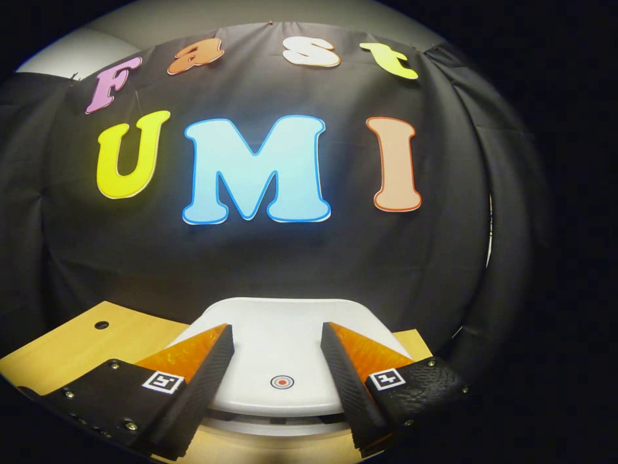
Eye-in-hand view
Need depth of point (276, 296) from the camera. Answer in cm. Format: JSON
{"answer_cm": 51.5}
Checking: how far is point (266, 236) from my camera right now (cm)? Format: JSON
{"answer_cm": 48.3}
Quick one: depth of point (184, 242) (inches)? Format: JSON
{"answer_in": 18.6}
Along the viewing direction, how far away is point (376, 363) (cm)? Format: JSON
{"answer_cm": 8.1}
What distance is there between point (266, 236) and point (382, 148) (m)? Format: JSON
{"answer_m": 0.383}
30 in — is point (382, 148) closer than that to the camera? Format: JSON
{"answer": true}
